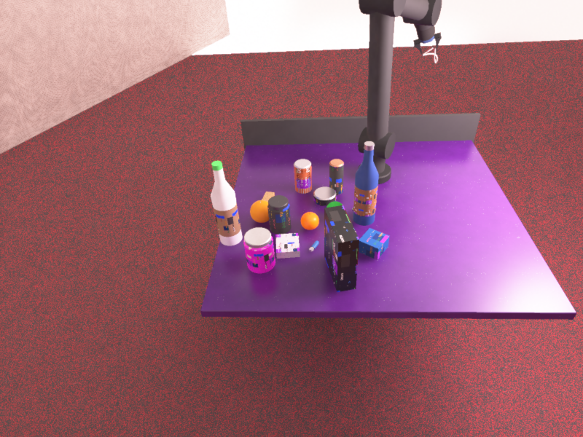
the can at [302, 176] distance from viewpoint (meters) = 1.54
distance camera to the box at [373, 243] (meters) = 1.28
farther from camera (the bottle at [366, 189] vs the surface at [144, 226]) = surface at [144, 226]
